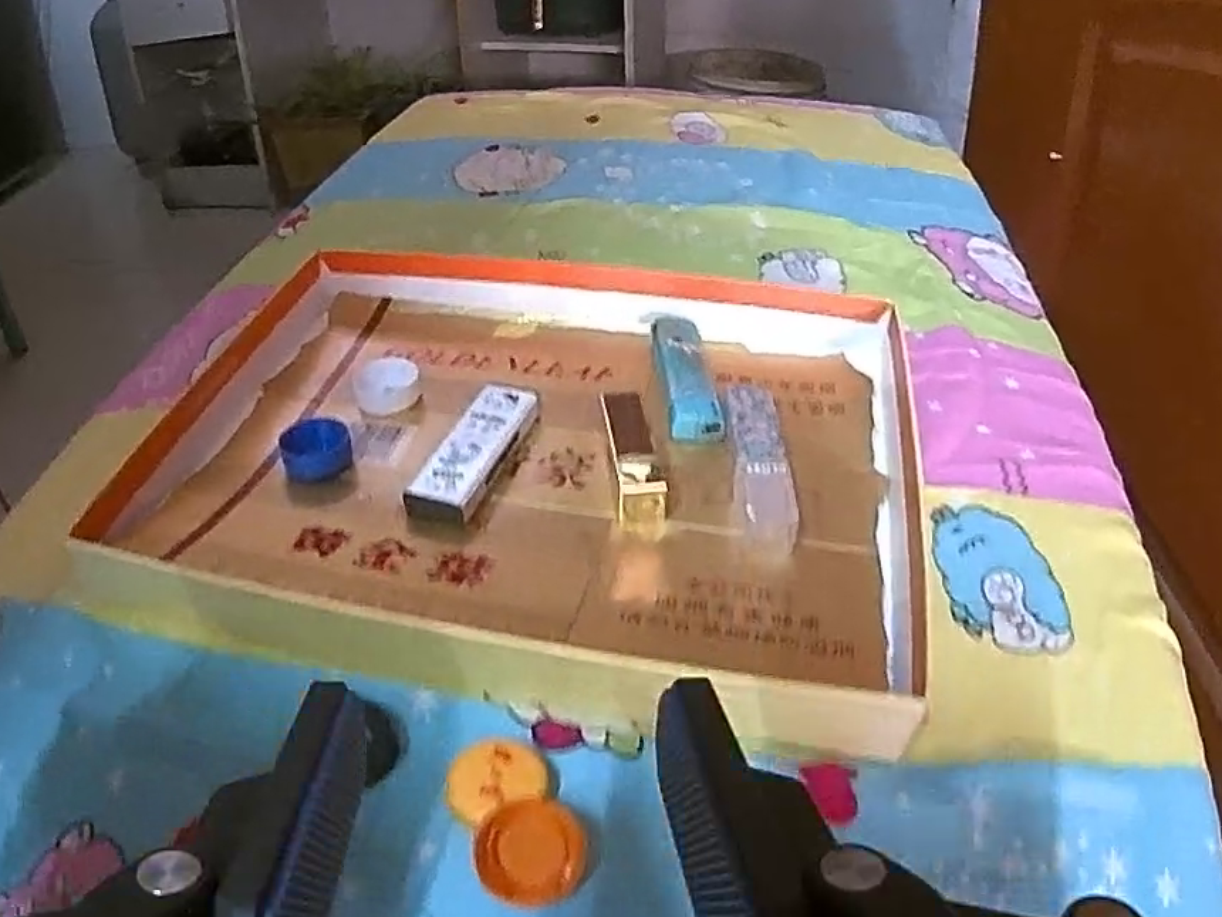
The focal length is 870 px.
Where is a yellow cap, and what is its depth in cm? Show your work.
Position in the image: (498, 772)
Edge pixels: (447, 798), (540, 755)
Size in pixels = √((540 - 447)² + (798 - 755)²) = 102 px
Real size ≈ 3.0 cm
Distance from the camera = focal length × real size / size in pixels = 870 × 3.0 / 102 = 25.6 cm
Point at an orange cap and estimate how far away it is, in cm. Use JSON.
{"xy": [529, 849], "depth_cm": 22.3}
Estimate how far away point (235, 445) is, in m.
0.383
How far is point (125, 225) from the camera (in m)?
2.005
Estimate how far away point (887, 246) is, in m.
0.494
